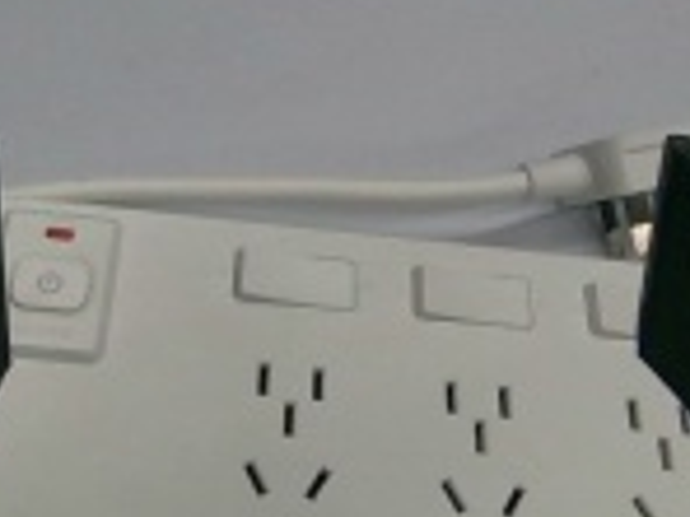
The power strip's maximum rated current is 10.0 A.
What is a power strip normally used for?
Powering several electrical devices
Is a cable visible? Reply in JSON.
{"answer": "yes"}
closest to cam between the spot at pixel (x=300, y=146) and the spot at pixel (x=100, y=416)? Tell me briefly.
The spot at pixel (x=100, y=416) is closer.
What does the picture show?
A white power strip with sockets and switches lies on a pale grey surface, with a white cable behind it and dark gripper fingers at the edges.
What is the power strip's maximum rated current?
The power strip's maximum rated current is 10.0 A.
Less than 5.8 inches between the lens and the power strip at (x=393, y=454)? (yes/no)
no
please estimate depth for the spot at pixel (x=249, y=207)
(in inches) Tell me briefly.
It's about 11.0 inches away.
